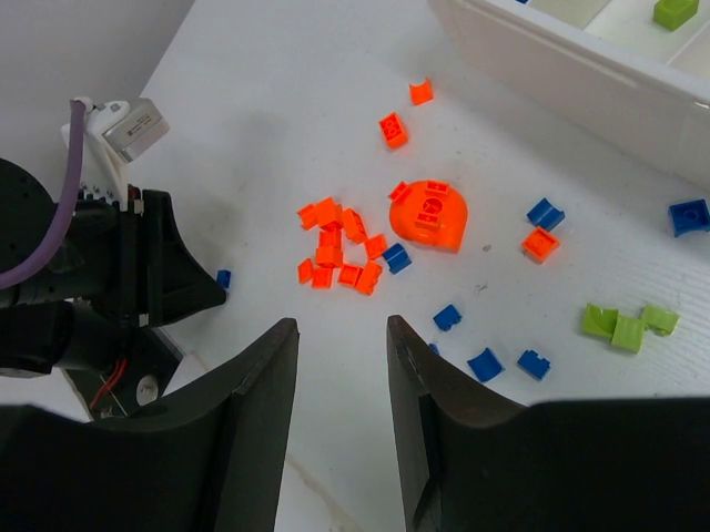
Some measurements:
Give me the depth of point (165, 243). (Unit: inches) Roughly is fine. Write numbers in words.
=> Thirteen inches.
Who's closer to the camera, point (308, 98) or point (472, 109)?
=> Point (472, 109).
If I drew a straight line from point (165, 243) to point (308, 98), how long would it be, in inches? Roughly is fine. Write numbers in words.
=> Eight inches.
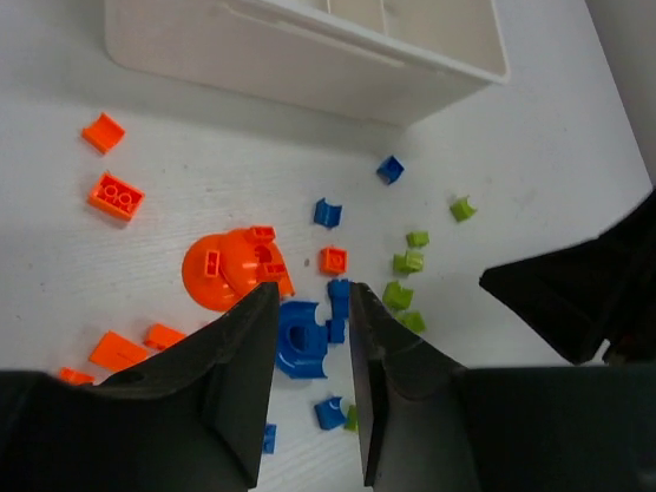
Give me the depth of point (448, 294). (Unit: inches) Roughly is fine. Write numbers in words.
=> Fifteen inches.
Who's closer to the camera, point (257, 98) or point (196, 385)?
=> Point (196, 385).
If I drew a straight line from point (448, 294) to point (102, 264), how long would it be, in inches? Roughly is fine. Write numbers in words.
=> Ten inches.
